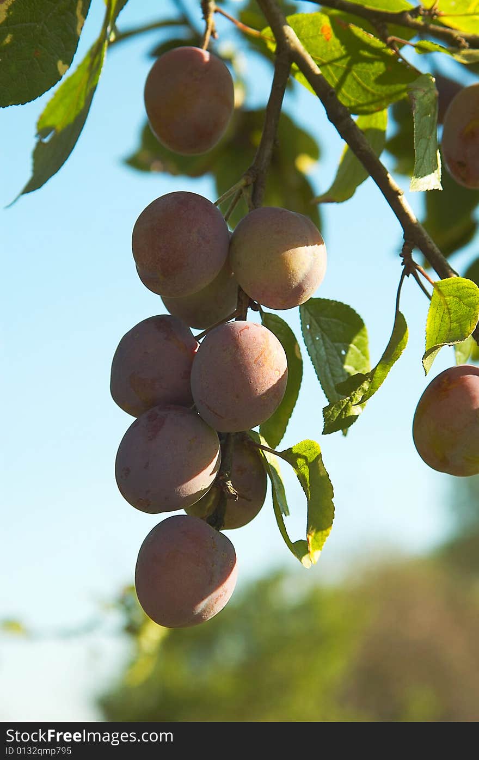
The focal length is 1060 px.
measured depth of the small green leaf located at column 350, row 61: 47.1 cm
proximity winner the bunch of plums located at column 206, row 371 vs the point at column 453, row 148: The bunch of plums located at column 206, row 371
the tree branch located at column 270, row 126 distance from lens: 41.3 cm
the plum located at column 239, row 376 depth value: 35.1 cm
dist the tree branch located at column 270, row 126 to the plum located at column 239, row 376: 11.6 cm
